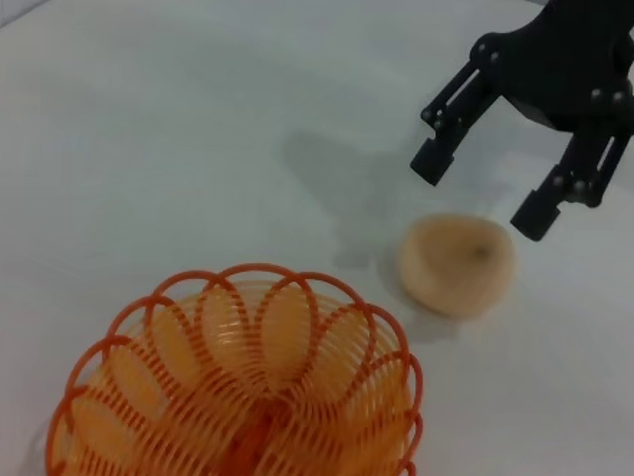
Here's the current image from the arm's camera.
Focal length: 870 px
- the pastry seen at (459, 263) camera range (cm): 50.7
- the basket seen at (242, 436) camera range (cm): 39.6
- point (51, 38) camera range (cm): 62.5
- point (480, 226) camera range (cm): 53.4
- point (33, 10) camera range (cm): 64.8
- point (463, 190) camera range (cm): 59.4
- range the basket seen at (242, 436) to the pastry seen at (459, 263) (cm): 17.6
- point (107, 115) camera depth (cm): 56.6
